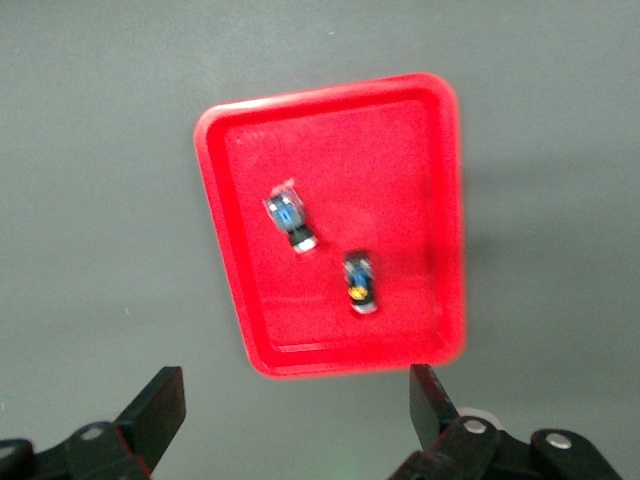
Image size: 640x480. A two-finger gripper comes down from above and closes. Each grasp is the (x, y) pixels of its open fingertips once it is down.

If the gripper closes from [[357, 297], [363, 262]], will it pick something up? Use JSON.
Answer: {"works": false, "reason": "too_narrow"}

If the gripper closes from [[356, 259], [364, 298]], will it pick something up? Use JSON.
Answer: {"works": false, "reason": "too_narrow"}

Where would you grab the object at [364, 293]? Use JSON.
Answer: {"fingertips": [[339, 282], [381, 276]]}

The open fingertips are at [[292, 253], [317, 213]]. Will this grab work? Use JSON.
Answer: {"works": true}

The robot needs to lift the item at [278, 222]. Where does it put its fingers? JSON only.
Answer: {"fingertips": [[275, 232], [314, 210]]}

